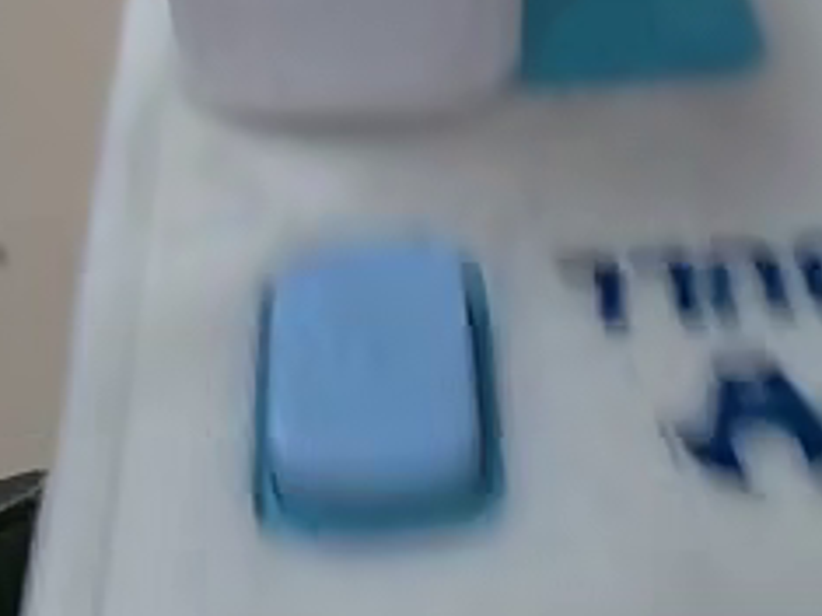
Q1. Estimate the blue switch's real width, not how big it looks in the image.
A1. 1.3cm

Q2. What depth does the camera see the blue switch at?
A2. 7.4cm

